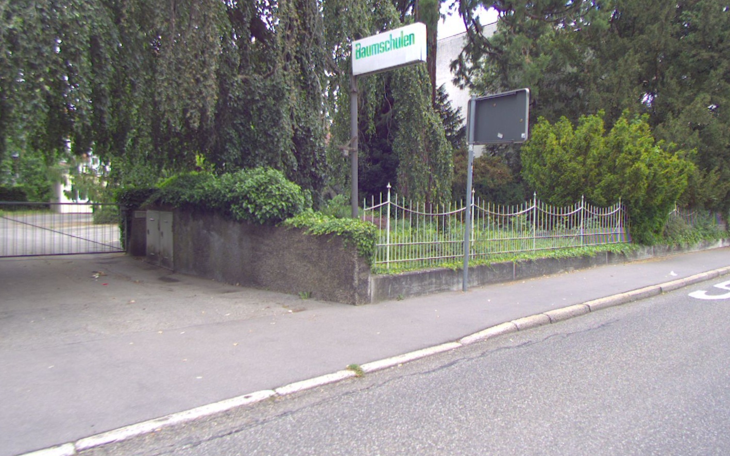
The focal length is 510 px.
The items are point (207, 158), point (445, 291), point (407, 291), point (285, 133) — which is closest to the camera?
point (407, 291)

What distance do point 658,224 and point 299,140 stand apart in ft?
36.7

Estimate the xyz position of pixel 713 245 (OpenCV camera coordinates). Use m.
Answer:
(12.58, 0.62, 19.12)

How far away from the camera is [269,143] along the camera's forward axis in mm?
9165

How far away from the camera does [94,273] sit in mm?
9242

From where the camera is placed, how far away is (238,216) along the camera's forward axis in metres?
8.28

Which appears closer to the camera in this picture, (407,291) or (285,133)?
(407,291)

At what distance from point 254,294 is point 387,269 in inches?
81.5

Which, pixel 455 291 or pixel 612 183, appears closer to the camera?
pixel 455 291

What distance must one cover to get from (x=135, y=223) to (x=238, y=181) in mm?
5174

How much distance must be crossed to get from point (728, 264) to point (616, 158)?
3.78 meters

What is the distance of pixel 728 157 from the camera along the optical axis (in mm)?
18963

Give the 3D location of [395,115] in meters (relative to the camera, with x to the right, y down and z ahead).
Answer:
(0.63, -2.31, 10.81)

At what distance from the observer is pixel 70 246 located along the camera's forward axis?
13873mm

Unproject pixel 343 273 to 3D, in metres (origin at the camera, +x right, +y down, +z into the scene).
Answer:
(-0.32, 0.63, 7.47)

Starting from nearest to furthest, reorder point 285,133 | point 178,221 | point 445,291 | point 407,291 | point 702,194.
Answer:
point 407,291, point 445,291, point 285,133, point 178,221, point 702,194

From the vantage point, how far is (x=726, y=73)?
1846 cm

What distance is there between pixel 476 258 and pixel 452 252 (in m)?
1.32

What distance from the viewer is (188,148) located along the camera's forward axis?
13.8 m

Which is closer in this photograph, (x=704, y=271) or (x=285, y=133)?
(x=285, y=133)

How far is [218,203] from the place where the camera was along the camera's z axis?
8797mm

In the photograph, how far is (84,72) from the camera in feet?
20.2

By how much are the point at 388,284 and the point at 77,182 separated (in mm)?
24588
